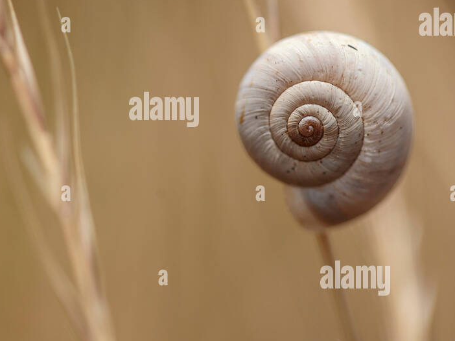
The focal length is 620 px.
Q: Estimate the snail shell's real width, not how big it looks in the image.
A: Roughly 1.4 cm.
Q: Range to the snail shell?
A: Roughly 4.6 cm.
